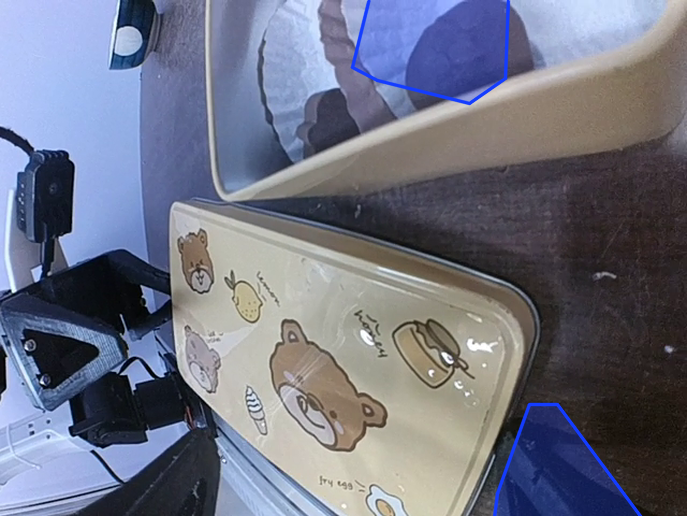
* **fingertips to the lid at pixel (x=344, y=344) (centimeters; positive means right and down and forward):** +0, -2, +3
